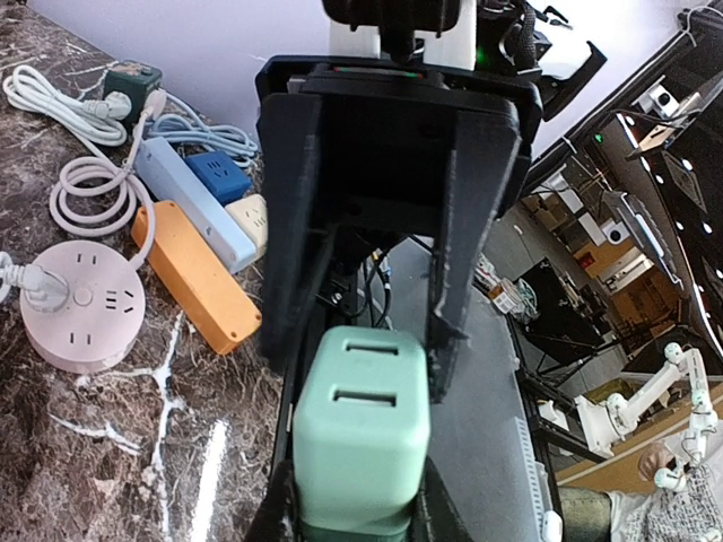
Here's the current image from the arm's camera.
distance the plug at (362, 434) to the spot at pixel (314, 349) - 36 centimeters
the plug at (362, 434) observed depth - 7 centimeters
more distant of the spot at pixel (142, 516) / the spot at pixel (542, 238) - The spot at pixel (542, 238)
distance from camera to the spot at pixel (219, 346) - 32 centimeters
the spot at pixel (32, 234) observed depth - 26 centimeters
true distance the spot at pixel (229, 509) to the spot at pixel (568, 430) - 76 centimeters
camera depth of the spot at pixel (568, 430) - 72 centimeters
